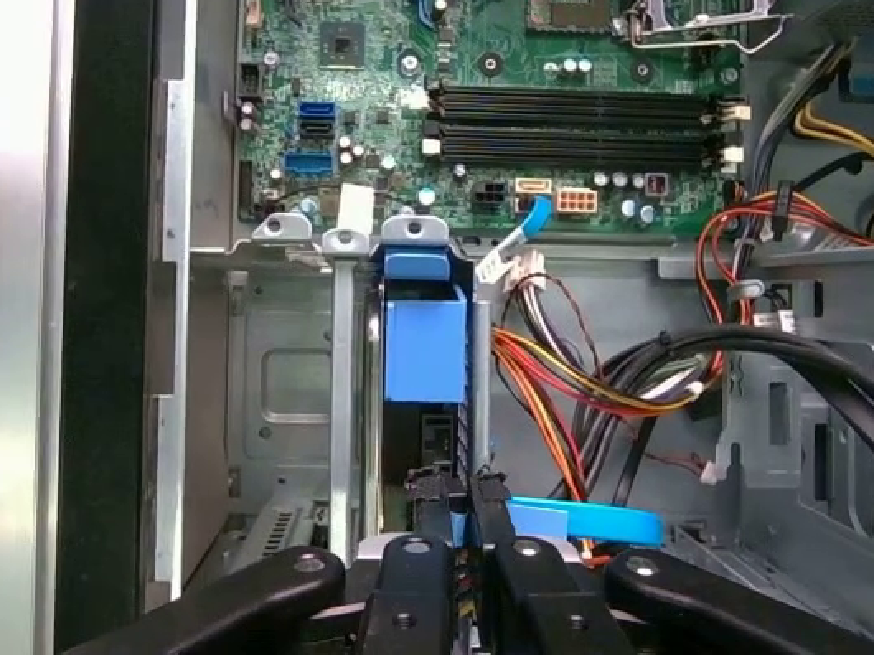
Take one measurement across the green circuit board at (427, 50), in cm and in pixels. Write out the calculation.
Actual size ≈ 24.0 cm
Edge pixels: (241, 50), (731, 50)
Size in pixels = 731 - 241 = 490 px
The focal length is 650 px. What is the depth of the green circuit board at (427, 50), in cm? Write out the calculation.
Distance from the camera = focal length · actual size / size in pixels = 650 · 24.0 / 490 = 31.8 cm
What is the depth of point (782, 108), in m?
0.317
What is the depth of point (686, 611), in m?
0.095
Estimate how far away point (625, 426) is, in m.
0.326
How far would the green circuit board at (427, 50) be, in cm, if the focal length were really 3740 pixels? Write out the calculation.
Distance from the camera = focal length · actual size / size in pixels = 3740 · 24.0 / 490 = 183.2 cm
